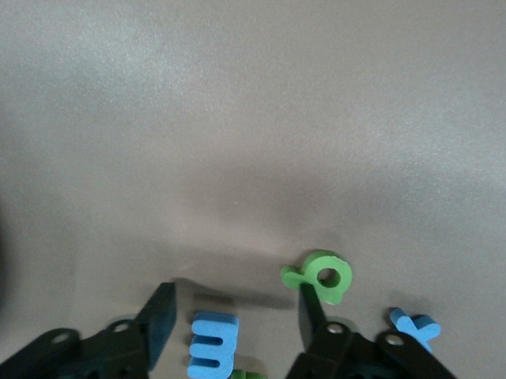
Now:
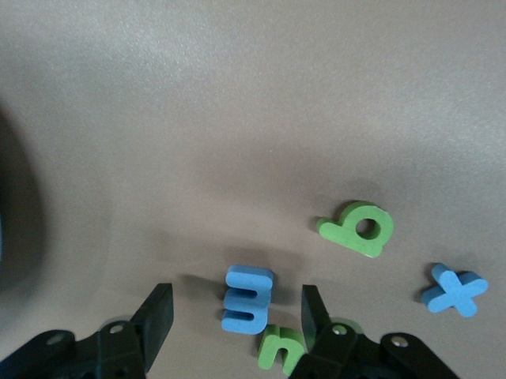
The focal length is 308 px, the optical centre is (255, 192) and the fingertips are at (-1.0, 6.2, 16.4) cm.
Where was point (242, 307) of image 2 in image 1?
[208, 354]
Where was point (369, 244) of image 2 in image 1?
[330, 292]
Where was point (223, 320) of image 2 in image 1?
[189, 368]
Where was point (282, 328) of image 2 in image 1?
[248, 372]
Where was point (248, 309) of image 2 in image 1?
[214, 356]
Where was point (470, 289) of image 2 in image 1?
[425, 333]
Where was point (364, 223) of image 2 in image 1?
[325, 272]
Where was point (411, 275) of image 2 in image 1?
[371, 320]
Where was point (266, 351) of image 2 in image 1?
out of view
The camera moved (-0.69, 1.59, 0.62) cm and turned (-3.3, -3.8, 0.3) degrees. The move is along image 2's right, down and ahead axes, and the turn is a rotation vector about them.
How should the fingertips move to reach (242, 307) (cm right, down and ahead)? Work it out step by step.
Match in image 1: (208, 354)
Lens distortion: small
Without the rotation = (208, 354) rotated by (3.3, 3.8, -0.3) degrees = (231, 331)
Shift in y = 331 - 307 = 24 px
Pixels from centre = 331 - 192 = 139 px
Depth = (focal length × move down - pixels from centre × move ahead) / shift = (308 × 1.59 - 139 × 0.62) / 24 = (489.72 - 86.18) / 24 = 403.54 / 24 = 16.8 cm
Right of the camera = (x - centre x) × depth / focal length = (242 - 255) × 16.8 / 308 = -0.7 cm
Down from the camera = (y - centre y) × depth / focal length = (307 - 192) × 16.8 / 308 = 6.3 cm
Offset = (right, down, depth) - fingertips = (-0.7, 6.3, 16.8) - (-1.0, 6.2, 16.4) = (0.3, 0.1, 0.4) cm
Between the fingers? yes
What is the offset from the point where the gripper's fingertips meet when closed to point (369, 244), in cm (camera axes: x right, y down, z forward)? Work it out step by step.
Match in image 1: (330, 292)
Lens distortion: small
Without the rotation = (330, 292) rotated by (3.3, 3.8, -0.3) degrees = (351, 274)
Shift in y = 274 - 244 = 30 px
Pixels from centre = 274 - 192 = 82 px
Depth = (focal length × move down - pixels from centre × move ahead) / shift = (308 × 1.59 - 82 × 0.62) / 30 = (489.72 - 50.84) / 30 = 438.88 / 30 = 14.6 cm
Right of the camera = (x - centre x) × depth / focal length = (369 - 255) × 14.6 / 308 = 5.4 cm
Down from the camera = (y - centre y) × depth / focal length = (244 - 192) × 14.6 / 308 = 2.5 cm
Offset = (right, down, depth) - fingertips = (5.4, 2.5, 14.6) - (-1.0, 6.2, 16.4) = (6.4, -3.7, -1.8) cm
Between the fingers? no
